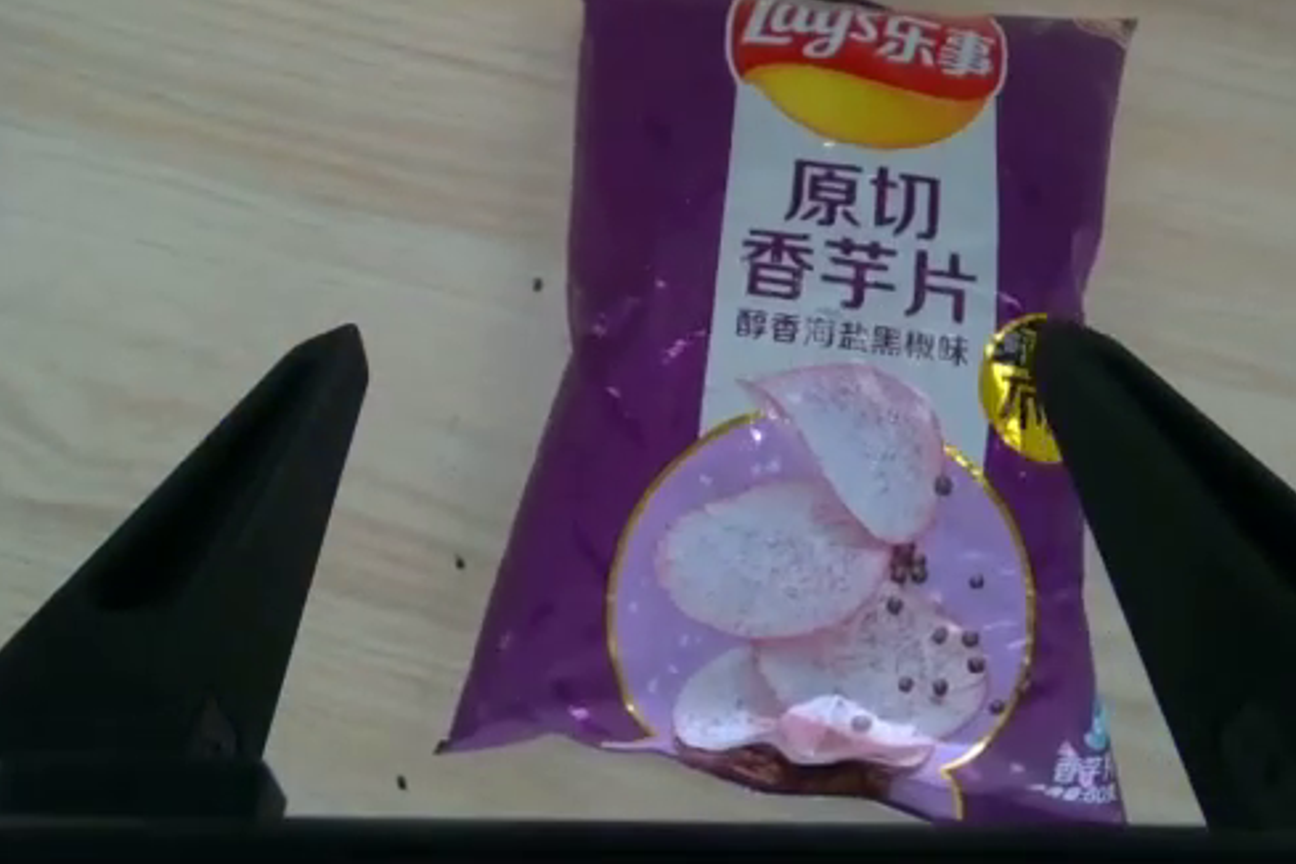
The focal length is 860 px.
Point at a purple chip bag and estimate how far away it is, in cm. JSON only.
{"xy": [828, 441], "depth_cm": 19.9}
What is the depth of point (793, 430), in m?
0.200
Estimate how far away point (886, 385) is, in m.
0.202
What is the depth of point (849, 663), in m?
0.193
